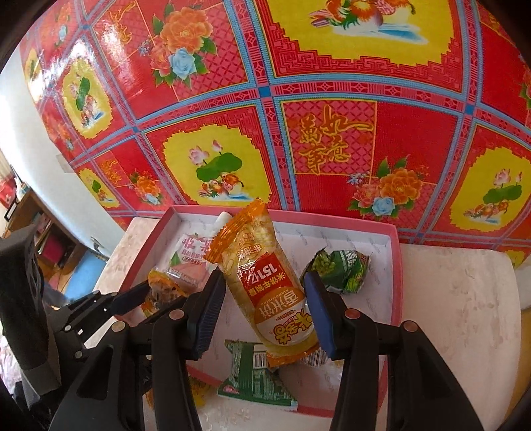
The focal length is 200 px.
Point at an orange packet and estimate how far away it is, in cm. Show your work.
Location: (262, 281)
Edge pixels: (234, 298), (294, 272)
Span in the image = sqrt((294 - 234)^2 + (298 - 272)^2) = 65 px
Physical span: about 3.7 cm
Distance from the camera = focal length * physical span / span in the image = 200 * 3.7 / 65 = 11.4 cm
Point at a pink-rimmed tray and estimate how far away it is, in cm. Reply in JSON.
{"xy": [303, 234], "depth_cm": 21.7}
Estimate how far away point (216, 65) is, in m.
0.106
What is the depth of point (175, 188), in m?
0.230
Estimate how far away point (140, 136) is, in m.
0.173
